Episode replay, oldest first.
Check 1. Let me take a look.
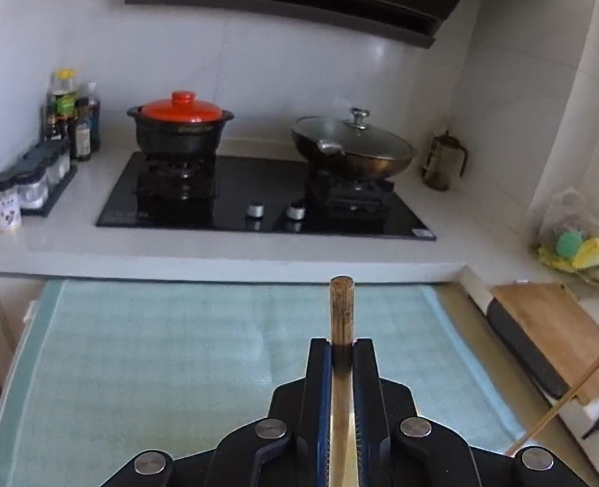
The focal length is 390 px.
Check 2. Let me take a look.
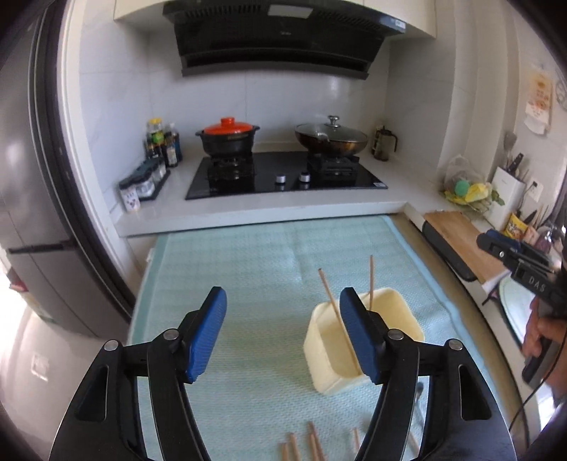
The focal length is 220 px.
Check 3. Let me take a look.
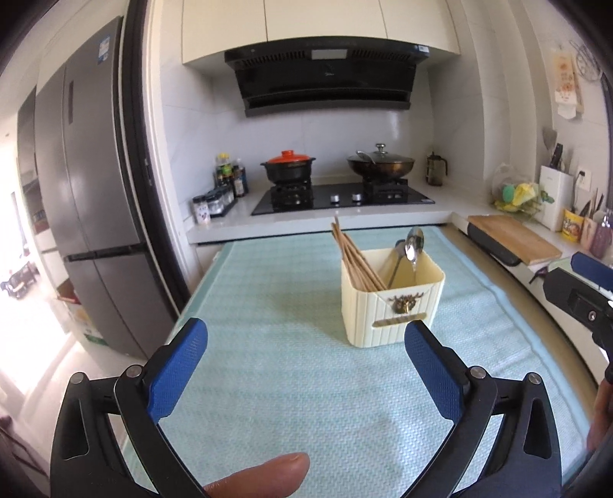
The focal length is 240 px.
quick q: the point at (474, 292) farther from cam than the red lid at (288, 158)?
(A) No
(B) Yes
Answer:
A
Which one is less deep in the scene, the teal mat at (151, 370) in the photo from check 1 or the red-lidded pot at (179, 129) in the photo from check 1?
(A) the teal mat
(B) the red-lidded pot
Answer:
A
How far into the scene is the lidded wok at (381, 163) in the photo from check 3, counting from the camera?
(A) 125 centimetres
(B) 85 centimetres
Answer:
B
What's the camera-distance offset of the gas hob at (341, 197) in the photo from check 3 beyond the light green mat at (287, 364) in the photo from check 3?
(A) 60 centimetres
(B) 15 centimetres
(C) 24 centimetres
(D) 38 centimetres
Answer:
A
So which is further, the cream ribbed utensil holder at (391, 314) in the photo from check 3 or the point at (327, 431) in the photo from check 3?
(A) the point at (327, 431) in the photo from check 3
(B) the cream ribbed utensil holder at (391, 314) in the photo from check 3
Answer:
B
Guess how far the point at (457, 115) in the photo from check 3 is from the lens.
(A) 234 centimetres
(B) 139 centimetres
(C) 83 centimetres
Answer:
C
